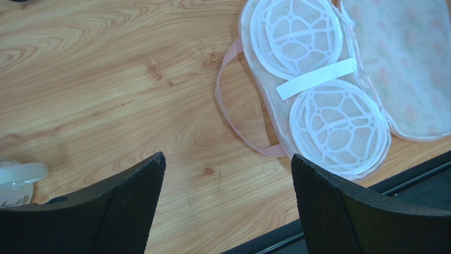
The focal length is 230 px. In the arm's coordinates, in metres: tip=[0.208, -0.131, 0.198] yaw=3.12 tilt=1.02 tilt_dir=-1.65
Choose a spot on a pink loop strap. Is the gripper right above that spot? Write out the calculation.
Pink loop strap: at (273, 151)
Spot straight below the gripper: (216, 159)
Offset right in the image ~ 0.086 m
Offset up in the image ~ 0.015 m
Image right, in the arm's axes = (cos(yaw), sin(yaw)) = (cos(3.12), sin(3.12)) = (-1.000, 0.022)
Image up, in the arm's axes = (-sin(yaw), cos(yaw)) = (-0.022, -1.000)
Move = offset right * image right + offset up * image up = 0.086 * (-1.000, 0.022) + 0.015 * (-0.022, -1.000) = (-0.086, -0.013) m
Target = tip + move = (0.208, -0.131) + (-0.086, -0.013) = (0.122, -0.144) m
Length of the move = sqrt((-0.086)**2 + (-0.013)**2) = 0.087 m
Lined up (within 0.02 m)? 0.087 >= 0.02, so no
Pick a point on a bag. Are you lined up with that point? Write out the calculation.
Bag: at (350, 62)
Spot straight below the gripper: (216, 159)
Offset right in the image ~ 0.218 m
Offset up in the image ~ 0.162 m
Image right, in the arm's axes = (cos(yaw), sin(yaw)) = (cos(3.12), sin(3.12)) = (-1.000, 0.022)
Image up, in the arm's axes = (-sin(yaw), cos(yaw)) = (-0.022, -1.000)
Move = offset right * image right + offset up * image up = 0.218 * (-1.000, 0.022) + 0.162 * (-0.022, -1.000) = (-0.222, -0.157) m
Target = tip + move = (0.208, -0.131) + (-0.222, -0.157) = (-0.014, -0.288) m
Length of the move = sqrt((-0.222)**2 + (-0.157)**2) = 0.272 m
Lined up (within 0.02 m)? 0.272 >= 0.02, so no
